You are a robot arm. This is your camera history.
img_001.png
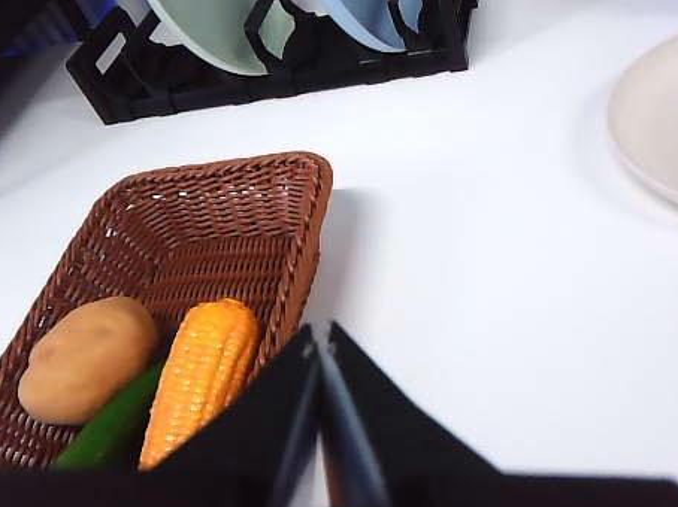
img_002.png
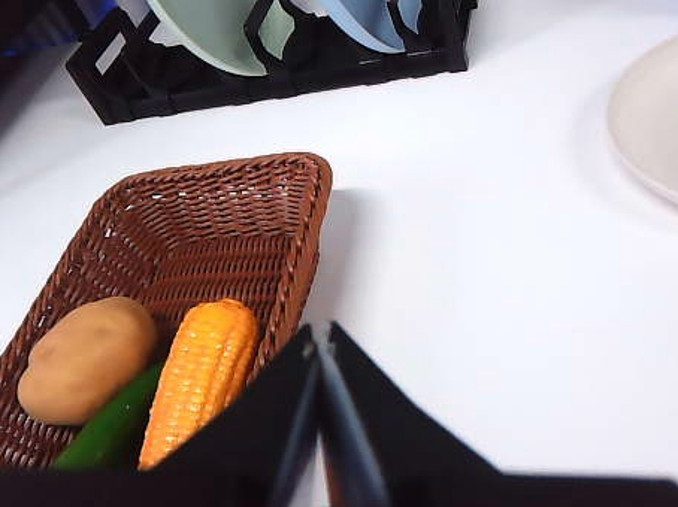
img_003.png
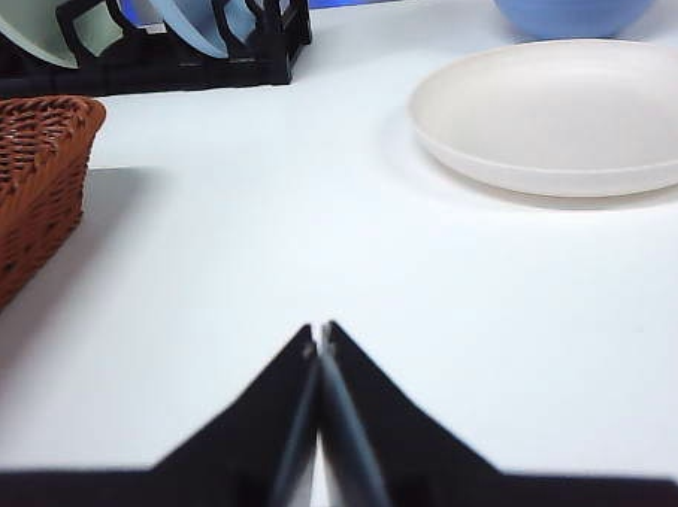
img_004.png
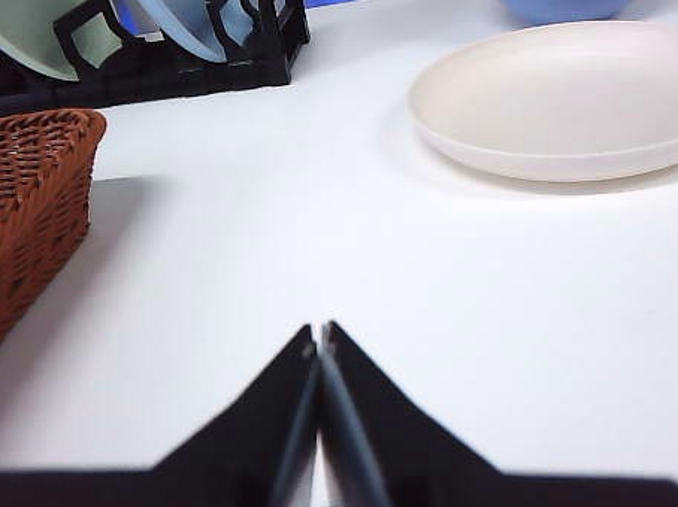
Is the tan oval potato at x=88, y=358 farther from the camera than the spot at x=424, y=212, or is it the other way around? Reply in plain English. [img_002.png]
I'd go with the spot at x=424, y=212.

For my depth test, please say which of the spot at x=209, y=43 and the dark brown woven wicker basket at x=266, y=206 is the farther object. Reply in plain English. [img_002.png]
The farther one is the spot at x=209, y=43.

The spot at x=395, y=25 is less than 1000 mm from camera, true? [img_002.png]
yep

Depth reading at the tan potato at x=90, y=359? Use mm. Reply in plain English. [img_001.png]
Approximately 399 mm.

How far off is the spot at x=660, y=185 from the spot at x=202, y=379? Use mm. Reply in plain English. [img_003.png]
About 248 mm.

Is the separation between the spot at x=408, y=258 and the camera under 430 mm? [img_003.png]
yep

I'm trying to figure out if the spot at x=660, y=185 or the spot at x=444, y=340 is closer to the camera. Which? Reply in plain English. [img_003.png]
The spot at x=444, y=340, by the look of it.

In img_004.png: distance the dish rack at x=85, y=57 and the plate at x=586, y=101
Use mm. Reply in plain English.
Roughly 460 mm.

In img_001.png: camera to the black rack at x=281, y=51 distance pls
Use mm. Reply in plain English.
683 mm.

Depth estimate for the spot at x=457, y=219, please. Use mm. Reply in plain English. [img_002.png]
479 mm.

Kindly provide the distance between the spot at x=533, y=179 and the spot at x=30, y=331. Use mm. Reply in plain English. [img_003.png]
~264 mm

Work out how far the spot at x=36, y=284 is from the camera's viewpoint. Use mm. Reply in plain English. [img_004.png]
That's 361 mm.

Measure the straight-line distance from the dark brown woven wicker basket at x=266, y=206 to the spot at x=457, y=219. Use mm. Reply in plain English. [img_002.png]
Looks like 139 mm.

